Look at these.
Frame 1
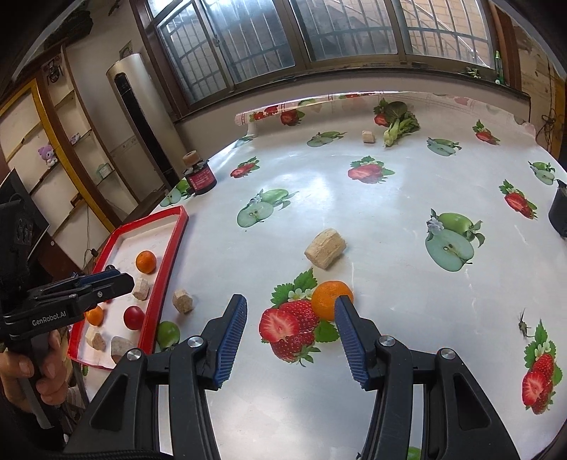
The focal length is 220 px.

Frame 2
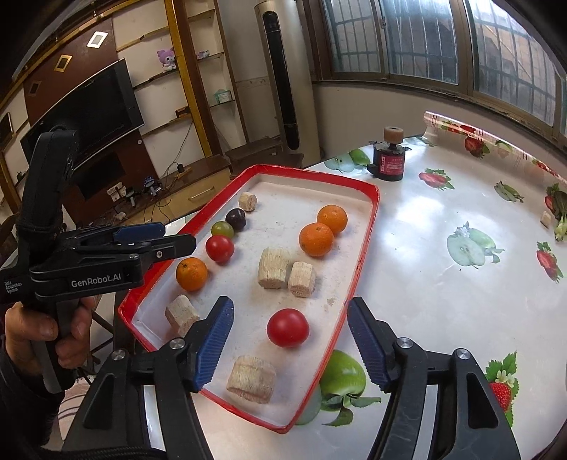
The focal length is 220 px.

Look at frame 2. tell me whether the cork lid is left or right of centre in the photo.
right
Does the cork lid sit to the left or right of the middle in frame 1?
left
